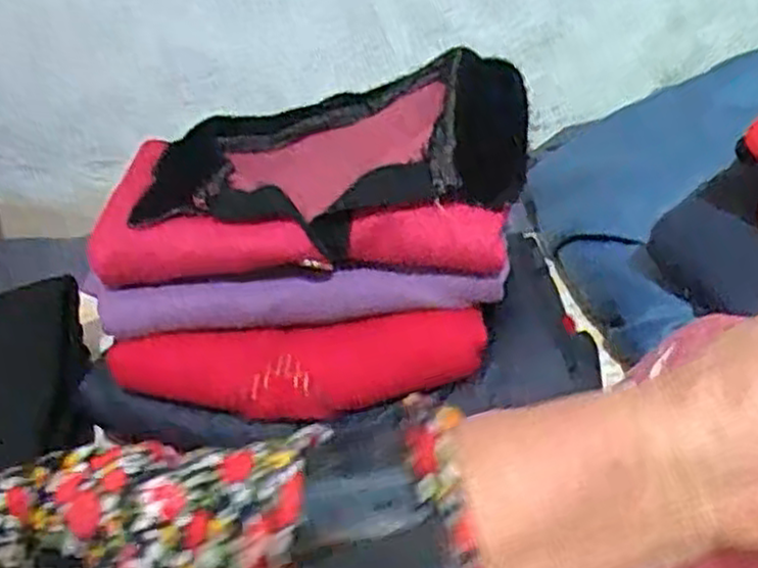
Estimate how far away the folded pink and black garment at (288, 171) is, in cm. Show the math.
Endpoints: (121, 177), (528, 160)
Physical size ≈ 29.9 cm
Apparent size = sqrt((528 - 121)^2 + (177 - 160)^2) = 407 px
Focal length ≈ 780 px
Distance from the camera = focal length * physical size / apparent size = 780 * 29.9 / 407 = 57.3 cm
